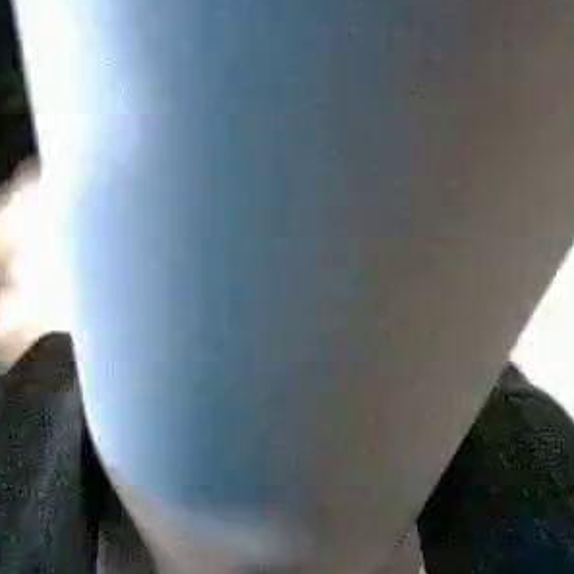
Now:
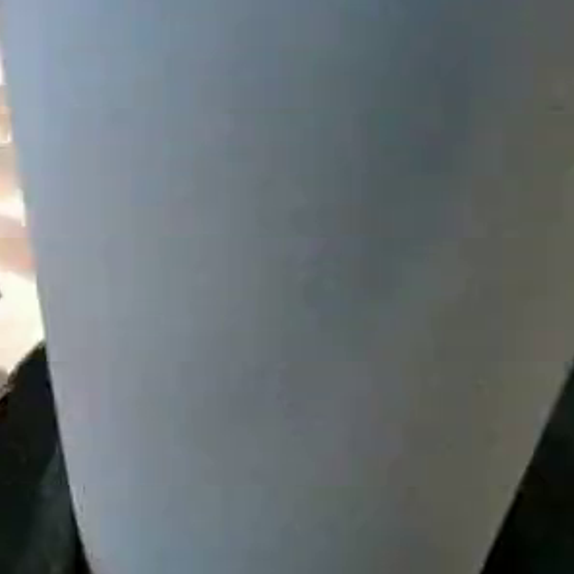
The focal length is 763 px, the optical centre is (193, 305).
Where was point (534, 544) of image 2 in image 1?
on the gripper
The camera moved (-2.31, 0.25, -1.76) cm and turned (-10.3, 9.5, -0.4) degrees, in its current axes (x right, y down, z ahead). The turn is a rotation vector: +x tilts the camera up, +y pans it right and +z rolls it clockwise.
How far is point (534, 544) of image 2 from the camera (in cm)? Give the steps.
In image 1: it moves with the camera, so can't triangulate
Depth ≈ 6.9 cm
